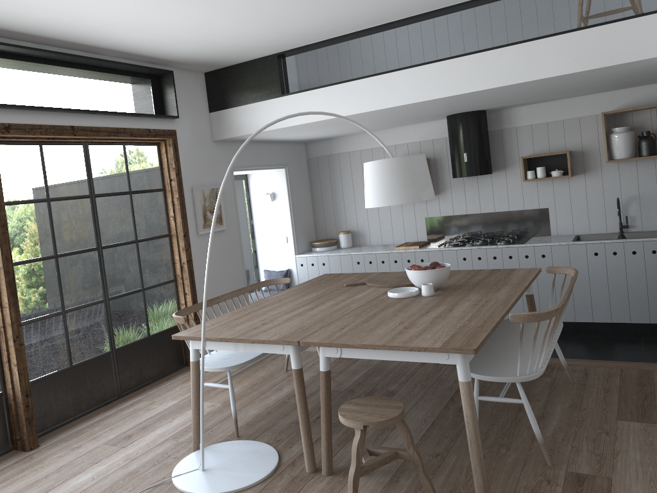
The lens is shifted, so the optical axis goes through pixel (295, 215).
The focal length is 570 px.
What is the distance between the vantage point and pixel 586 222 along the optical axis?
5.81 metres

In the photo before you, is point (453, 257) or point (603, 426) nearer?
point (603, 426)

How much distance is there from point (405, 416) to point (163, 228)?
110 inches

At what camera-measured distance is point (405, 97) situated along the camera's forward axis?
15.4ft

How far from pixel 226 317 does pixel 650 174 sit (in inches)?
172

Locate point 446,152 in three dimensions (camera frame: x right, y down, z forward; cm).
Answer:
(172, -73, 648)

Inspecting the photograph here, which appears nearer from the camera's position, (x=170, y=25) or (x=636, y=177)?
(x=170, y=25)

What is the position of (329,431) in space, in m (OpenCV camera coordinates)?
(0.19, 1.16, 3.07)

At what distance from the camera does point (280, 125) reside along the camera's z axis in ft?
17.6

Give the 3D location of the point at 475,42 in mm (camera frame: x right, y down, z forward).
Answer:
(1405, -1367, 4455)

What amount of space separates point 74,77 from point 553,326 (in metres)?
3.91

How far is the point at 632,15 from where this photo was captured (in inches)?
154

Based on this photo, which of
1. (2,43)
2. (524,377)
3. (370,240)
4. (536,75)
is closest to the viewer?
(524,377)

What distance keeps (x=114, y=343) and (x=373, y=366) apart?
217 centimetres

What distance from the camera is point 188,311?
407cm

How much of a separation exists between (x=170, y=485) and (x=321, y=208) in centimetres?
463

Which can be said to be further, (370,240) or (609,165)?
(370,240)

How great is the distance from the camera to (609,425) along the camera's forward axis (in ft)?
10.7

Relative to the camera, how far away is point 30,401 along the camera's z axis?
3.91m

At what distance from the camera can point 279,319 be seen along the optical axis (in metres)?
3.62

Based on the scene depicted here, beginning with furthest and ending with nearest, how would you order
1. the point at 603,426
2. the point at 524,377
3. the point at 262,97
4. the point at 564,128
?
the point at 564,128
the point at 262,97
the point at 603,426
the point at 524,377

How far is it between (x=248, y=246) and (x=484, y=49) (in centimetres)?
387

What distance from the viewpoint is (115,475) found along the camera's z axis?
3.38 meters
